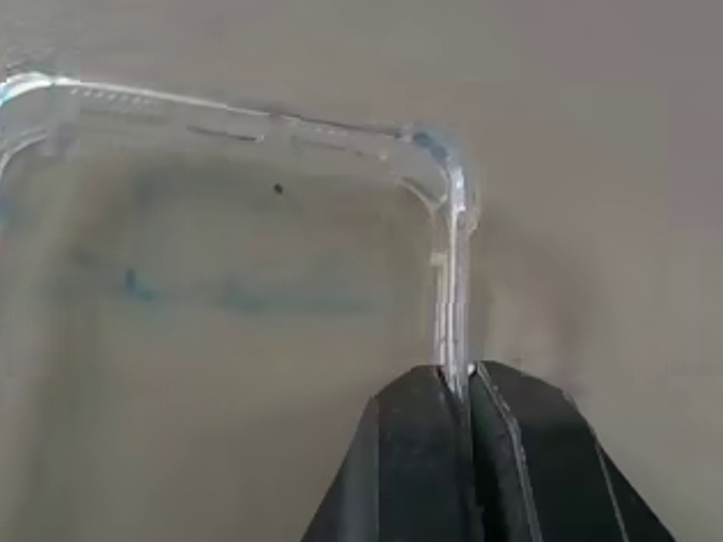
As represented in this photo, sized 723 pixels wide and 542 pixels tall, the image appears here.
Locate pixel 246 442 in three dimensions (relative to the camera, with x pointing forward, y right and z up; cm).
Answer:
(10.3, -1.3, -2.0)

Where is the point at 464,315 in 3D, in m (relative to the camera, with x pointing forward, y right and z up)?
(0.110, 0.013, -0.006)

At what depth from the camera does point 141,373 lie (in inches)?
4.20

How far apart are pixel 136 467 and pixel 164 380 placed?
0.01m

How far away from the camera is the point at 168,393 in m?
0.10

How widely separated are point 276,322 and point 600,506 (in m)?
0.05

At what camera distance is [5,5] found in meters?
0.14

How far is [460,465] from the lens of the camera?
7.1 centimetres

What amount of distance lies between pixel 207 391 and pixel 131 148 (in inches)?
1.48

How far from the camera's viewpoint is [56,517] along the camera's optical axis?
0.10 meters

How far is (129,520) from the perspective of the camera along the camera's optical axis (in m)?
0.10

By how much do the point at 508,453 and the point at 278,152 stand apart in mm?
65

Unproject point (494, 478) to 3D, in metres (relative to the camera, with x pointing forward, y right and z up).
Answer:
(0.071, 0.011, -0.017)

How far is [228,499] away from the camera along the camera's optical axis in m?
0.10

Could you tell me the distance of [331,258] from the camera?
115mm

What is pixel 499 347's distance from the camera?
11.0 cm

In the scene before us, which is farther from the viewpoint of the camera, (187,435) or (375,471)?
(187,435)

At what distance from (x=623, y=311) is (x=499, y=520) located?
55 mm

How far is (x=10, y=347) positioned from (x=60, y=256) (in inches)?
0.53
